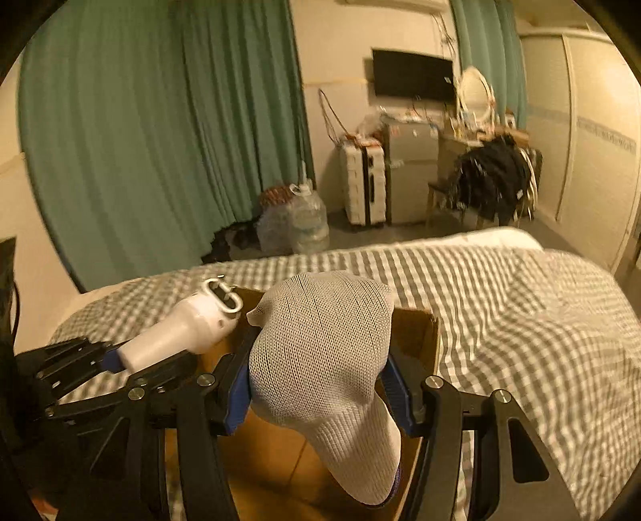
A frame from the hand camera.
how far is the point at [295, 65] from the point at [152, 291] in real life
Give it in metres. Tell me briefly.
Roughly 1.97 metres.
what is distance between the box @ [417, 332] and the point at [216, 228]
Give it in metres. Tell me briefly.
2.15 metres
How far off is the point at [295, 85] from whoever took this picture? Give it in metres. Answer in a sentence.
It's roughly 1.58 metres from the lens.
